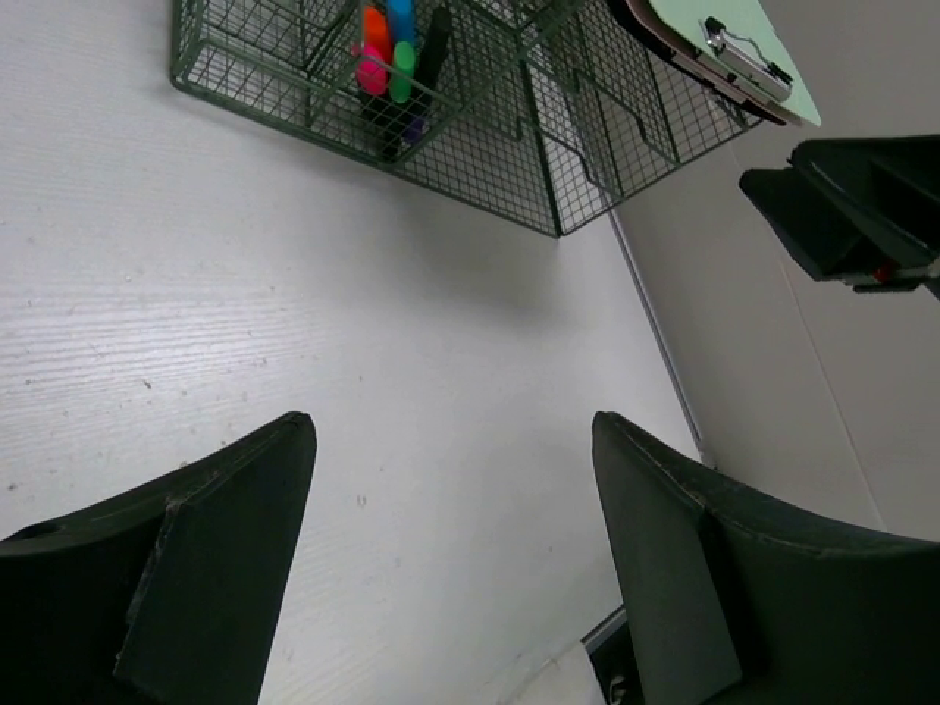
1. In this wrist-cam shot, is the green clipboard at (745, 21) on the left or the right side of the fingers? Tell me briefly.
Going by the photo, right.
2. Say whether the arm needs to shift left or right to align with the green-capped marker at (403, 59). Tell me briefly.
Hmm, left.
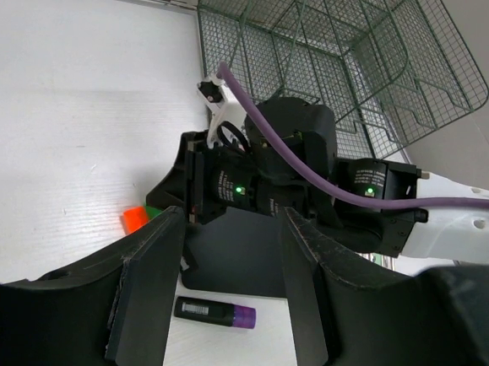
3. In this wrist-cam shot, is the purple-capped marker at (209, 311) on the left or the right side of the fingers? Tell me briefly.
Going by the photo, left.
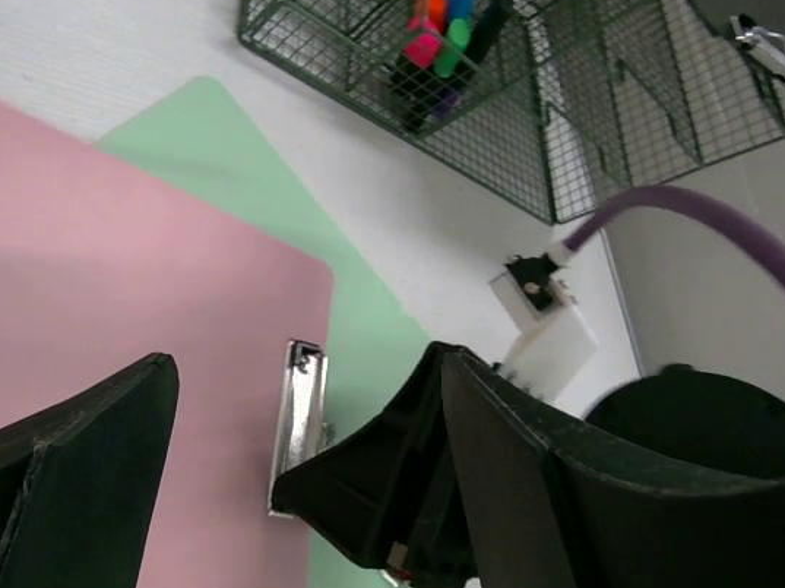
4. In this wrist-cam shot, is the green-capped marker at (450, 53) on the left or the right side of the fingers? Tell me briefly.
Going by the photo, right.
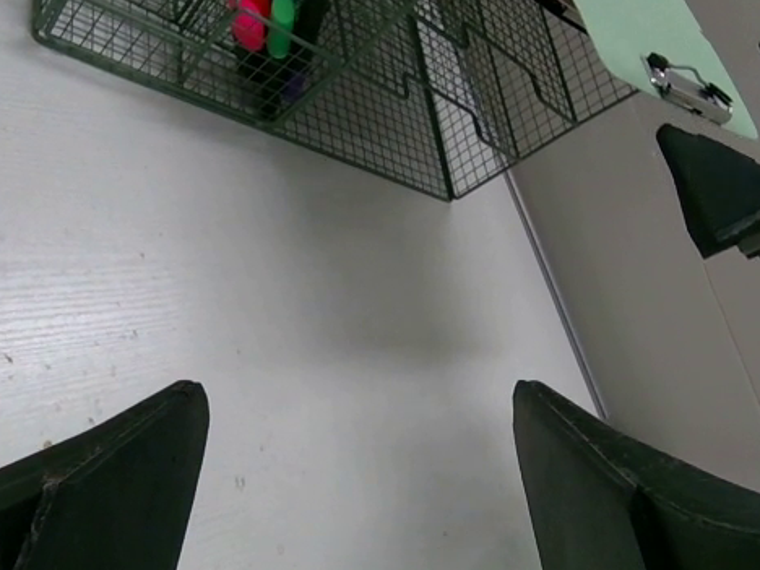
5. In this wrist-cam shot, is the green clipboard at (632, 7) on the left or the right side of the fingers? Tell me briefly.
Going by the photo, right.
